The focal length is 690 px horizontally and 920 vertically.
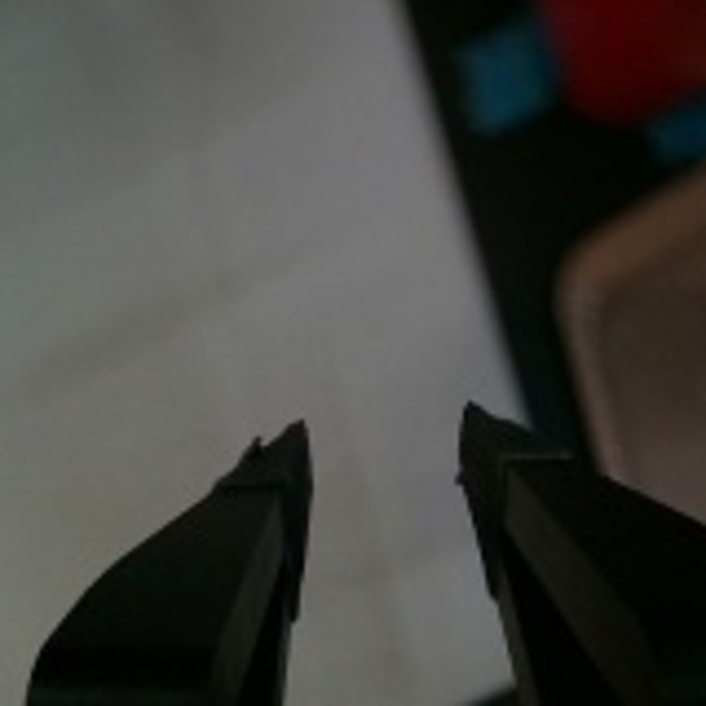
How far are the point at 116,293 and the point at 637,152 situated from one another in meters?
0.186

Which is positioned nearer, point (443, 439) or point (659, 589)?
point (659, 589)

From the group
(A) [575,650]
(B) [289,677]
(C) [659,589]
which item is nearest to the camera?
(C) [659,589]

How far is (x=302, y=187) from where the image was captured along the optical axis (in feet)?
0.798

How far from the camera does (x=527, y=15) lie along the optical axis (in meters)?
0.245

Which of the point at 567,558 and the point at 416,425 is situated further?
the point at 416,425

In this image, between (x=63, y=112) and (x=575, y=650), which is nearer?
(x=575, y=650)

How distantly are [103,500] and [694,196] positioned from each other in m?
0.216

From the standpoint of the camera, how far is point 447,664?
230 millimetres

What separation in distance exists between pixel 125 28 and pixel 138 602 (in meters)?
0.208

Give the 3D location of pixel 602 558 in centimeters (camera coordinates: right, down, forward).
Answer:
(3.1, 1.9, 8.6)

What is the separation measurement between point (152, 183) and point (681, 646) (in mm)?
214

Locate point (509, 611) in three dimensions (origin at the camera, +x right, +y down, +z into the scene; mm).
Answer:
(28, 34, 120)

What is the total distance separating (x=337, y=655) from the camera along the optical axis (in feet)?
0.760

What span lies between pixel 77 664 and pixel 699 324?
0.223 meters

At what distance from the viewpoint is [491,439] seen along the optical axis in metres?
0.125

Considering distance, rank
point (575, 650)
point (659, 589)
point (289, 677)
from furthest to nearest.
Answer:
1. point (289, 677)
2. point (575, 650)
3. point (659, 589)

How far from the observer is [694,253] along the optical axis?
237mm

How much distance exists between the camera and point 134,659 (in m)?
0.073

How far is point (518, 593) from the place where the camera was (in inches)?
4.68

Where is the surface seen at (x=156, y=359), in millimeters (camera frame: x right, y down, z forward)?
(-69, 2, 241)

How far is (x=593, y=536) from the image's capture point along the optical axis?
0.297 ft
